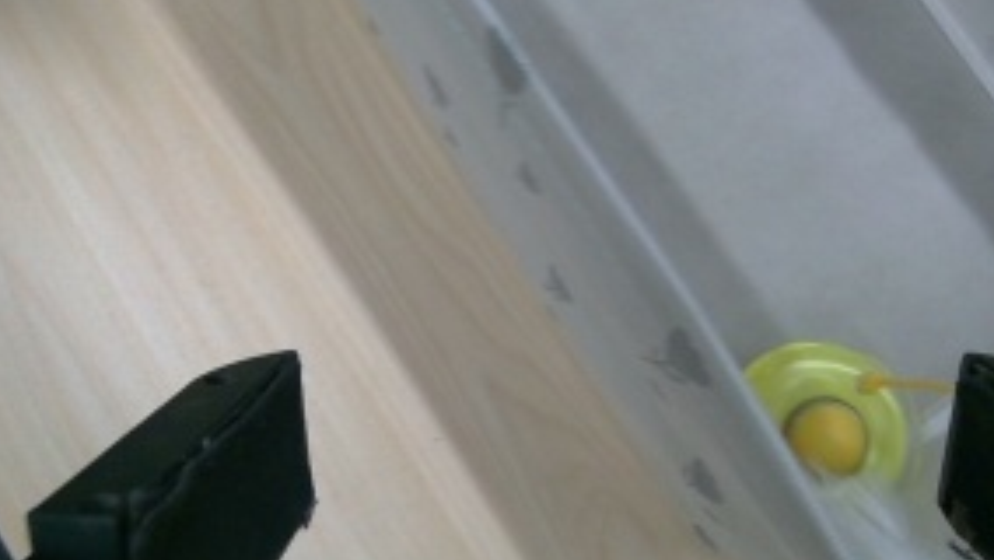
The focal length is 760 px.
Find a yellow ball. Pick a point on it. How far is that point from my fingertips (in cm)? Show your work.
Where the fingertips would meet: pixel (619, 383), depth ≈ 11.2 cm
Yellow ball: pixel (824, 428), depth ≈ 35.6 cm
Ahead = object depth - fingertip depth = 35.6 - 11.2 = 24.4 cm
Right of the fingertips ≈ 11.5 cm
Down from the fingertips ≈ 3.6 cm
Distance = √(ahead² + right² + down²) = √(24.4² + 11.5² + 3.6²) = 27.2 cm
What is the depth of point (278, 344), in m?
0.385
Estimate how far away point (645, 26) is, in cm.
41.0
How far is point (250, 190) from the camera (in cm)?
39.4
